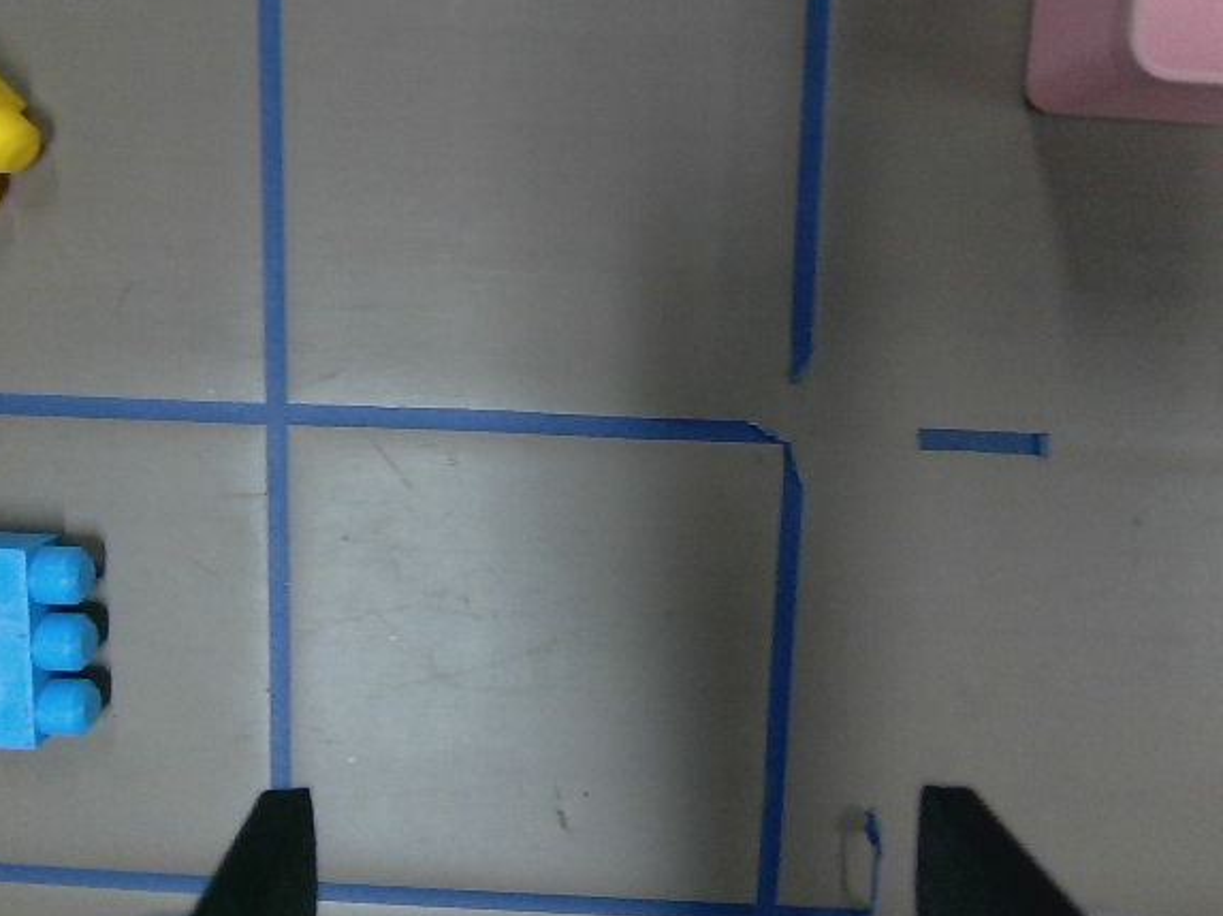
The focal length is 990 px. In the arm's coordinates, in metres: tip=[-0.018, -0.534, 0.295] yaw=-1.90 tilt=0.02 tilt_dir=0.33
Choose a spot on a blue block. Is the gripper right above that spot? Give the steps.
Blue block: pixel (7, 581)
Where the gripper would land: (585, 507)
Offset right in the image ~ -0.260 m
Offset up in the image ~ -0.023 m
Image right, in the arm's axes = (cos(yaw), sin(yaw)) = (cos(-1.90), sin(-1.90)) = (-0.323, -0.946)
Image up, in the arm's axes = (-sin(yaw), cos(yaw)) = (0.946, -0.323)
Move = offset right * image right + offset up * image up = -0.260 * (-0.323, -0.946) + (-0.023) * (0.946, -0.323) = (0.062, 0.253) m
Target = tip + move = (-0.018, -0.534) + (0.062, 0.253) = (0.044, -0.281) m
Distance to move = sqrt(0.062**2 + 0.253**2) = 0.260 m
Lined up (within 0.02 m)? 0.260 >= 0.02, so no
